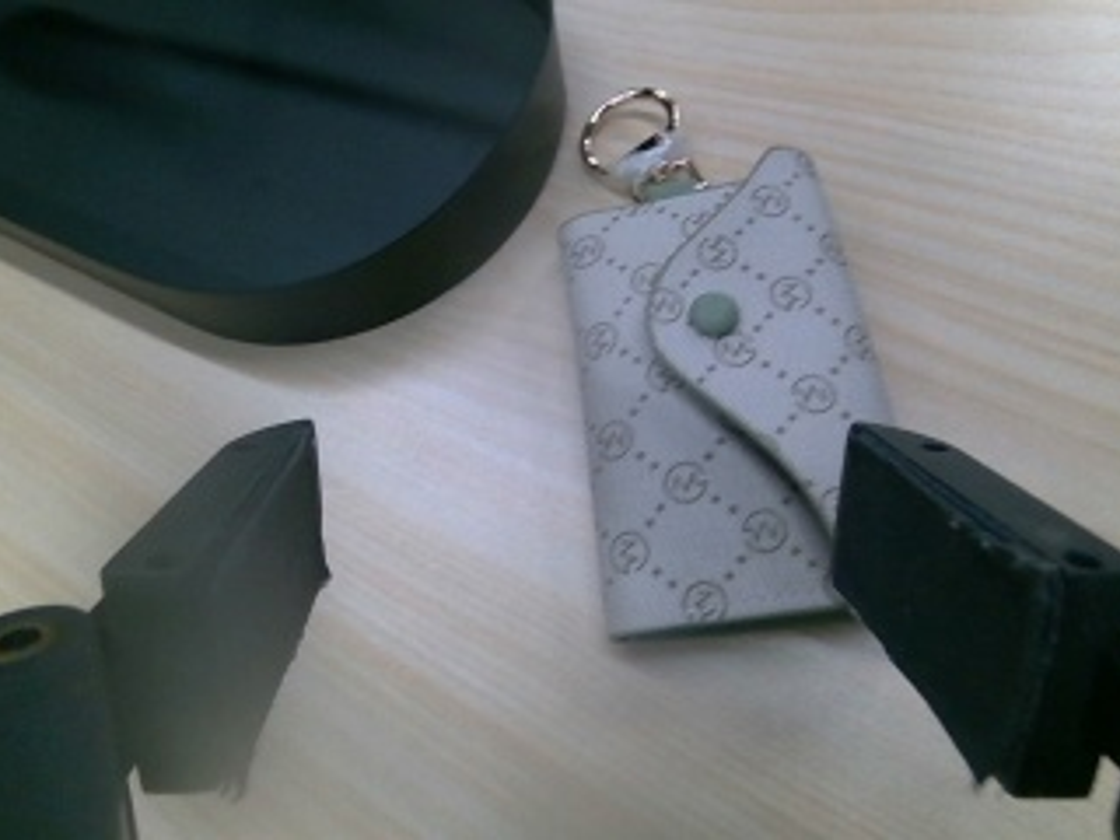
grip width for the grey key pouch: 6.2 centimeters
lens-to-grey key pouch distance: 15.8 centimeters
